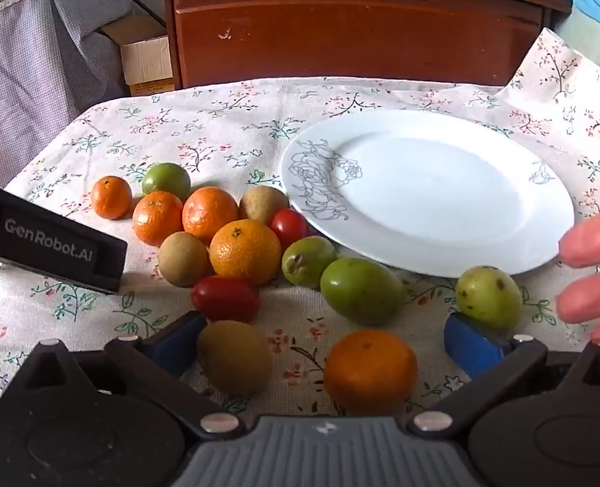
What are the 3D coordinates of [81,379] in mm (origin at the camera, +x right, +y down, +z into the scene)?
(-48, 30, 65)

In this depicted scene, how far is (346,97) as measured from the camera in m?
0.344

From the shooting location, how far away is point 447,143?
0.926 ft

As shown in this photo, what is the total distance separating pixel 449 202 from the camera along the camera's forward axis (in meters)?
0.220

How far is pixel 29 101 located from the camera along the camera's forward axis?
1.426ft

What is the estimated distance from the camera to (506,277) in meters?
0.132

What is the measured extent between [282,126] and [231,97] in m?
0.100

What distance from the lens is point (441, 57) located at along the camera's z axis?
0.356 metres

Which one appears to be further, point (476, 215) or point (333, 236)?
point (476, 215)

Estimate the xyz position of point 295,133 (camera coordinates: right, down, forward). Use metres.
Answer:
(-0.005, -0.096, 0.307)

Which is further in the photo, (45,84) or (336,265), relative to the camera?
(45,84)

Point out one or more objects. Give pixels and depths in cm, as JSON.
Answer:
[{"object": "brown wooden cabinet", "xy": [355, 25], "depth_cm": 34.1}, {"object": "orange", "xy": [370, 369], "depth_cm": 11.5}, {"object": "white plate", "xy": [428, 195], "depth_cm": 22.6}, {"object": "brown fruit", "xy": [235, 356], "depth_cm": 12.4}, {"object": "spotted green fruit", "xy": [488, 298], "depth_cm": 12.6}]

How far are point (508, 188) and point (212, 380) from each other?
0.750 feet

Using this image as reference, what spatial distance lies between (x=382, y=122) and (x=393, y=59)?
0.127 m

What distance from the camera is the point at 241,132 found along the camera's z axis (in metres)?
0.306

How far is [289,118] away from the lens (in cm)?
33.4

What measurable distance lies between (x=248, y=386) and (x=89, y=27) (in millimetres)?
595

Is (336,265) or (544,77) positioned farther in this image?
(544,77)
